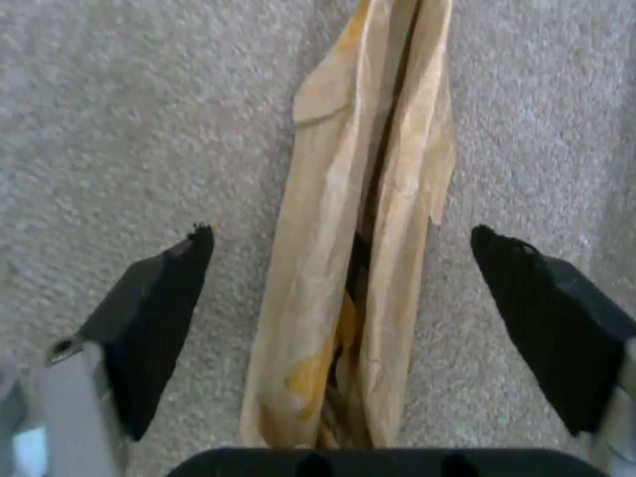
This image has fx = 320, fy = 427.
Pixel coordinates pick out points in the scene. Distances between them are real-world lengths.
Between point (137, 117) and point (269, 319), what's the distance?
Around 9.1 cm.
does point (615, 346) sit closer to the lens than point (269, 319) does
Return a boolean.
True
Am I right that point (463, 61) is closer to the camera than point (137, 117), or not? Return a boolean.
False
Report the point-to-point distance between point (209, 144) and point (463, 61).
Around 14.3 cm.
